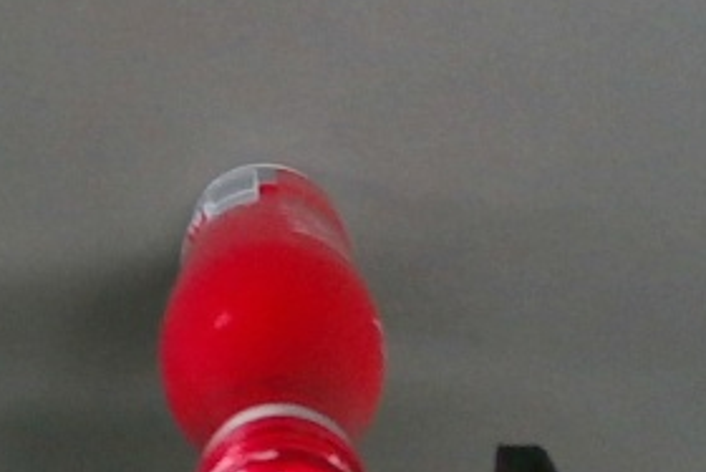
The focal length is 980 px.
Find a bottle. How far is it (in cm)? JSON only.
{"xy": [273, 357], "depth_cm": 17.4}
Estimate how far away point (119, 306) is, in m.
0.32
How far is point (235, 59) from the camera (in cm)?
30.9
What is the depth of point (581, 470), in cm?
33.2
